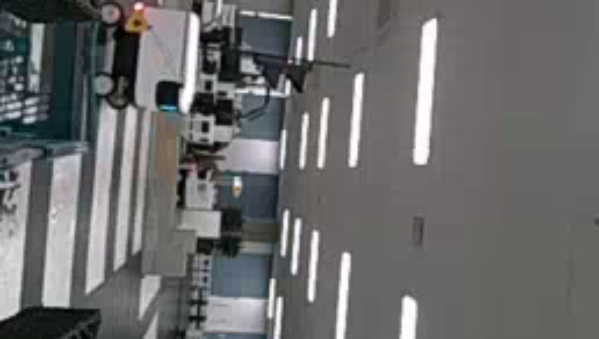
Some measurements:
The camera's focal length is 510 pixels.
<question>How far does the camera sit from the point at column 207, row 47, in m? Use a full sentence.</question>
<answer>Seen from the camera, the point at column 207, row 47 lies at a depth of 8.664 m.</answer>
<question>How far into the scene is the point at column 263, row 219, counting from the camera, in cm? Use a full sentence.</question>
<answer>Looking through the camera, the point at column 263, row 219 is about 1378.0 cm away.</answer>
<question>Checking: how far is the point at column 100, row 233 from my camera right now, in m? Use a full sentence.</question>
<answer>Measured from the camera, the point at column 100, row 233 is 4.226 m away.</answer>
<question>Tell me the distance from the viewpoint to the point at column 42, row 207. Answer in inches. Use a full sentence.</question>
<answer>The depth of the point at column 42, row 207 is 111.5 in.</answer>
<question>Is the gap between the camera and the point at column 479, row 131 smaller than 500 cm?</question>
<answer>yes</answer>
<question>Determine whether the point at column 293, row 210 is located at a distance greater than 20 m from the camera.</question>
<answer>no</answer>
